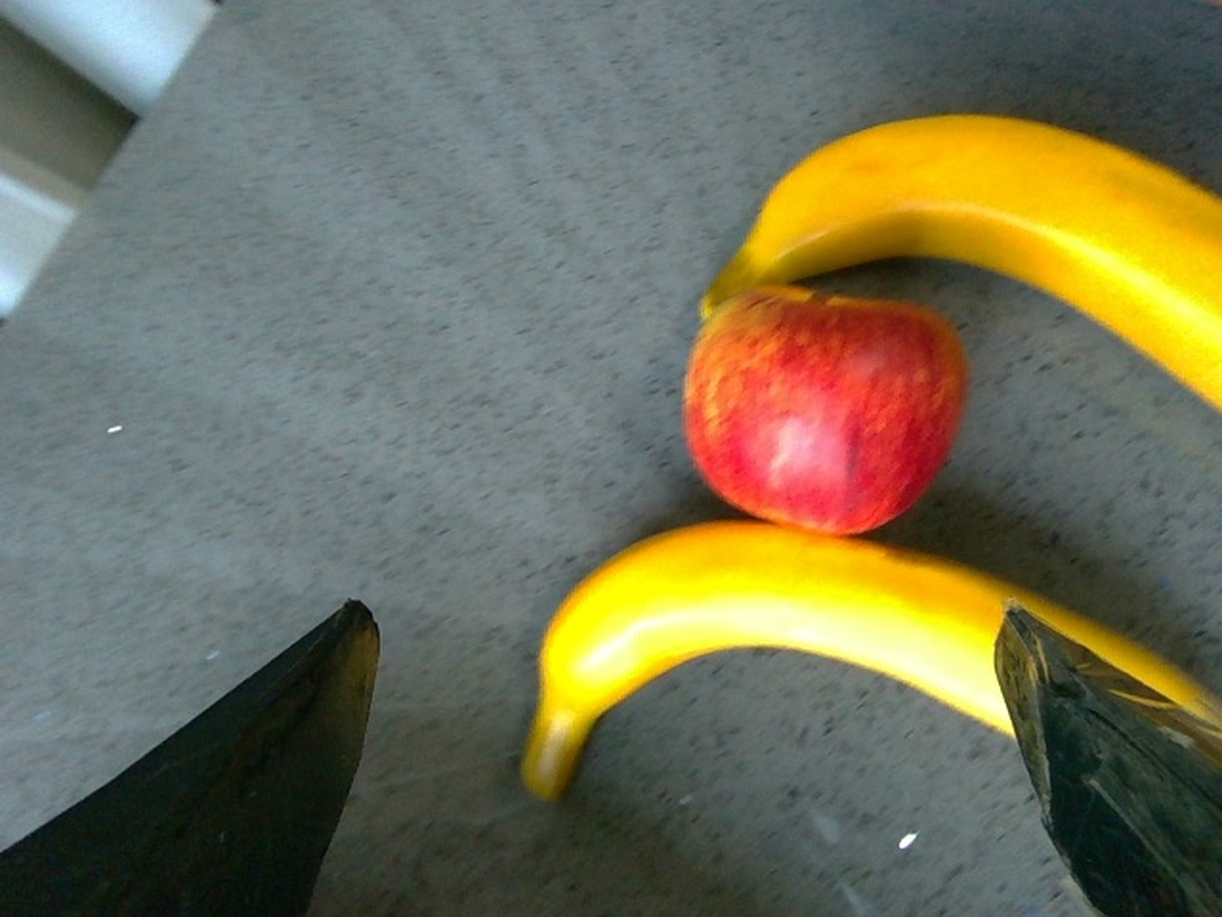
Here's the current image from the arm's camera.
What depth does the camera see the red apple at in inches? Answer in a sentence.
The camera is 7.2 in from the red apple.
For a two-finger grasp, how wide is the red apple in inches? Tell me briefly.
Probably around 2.7 in.
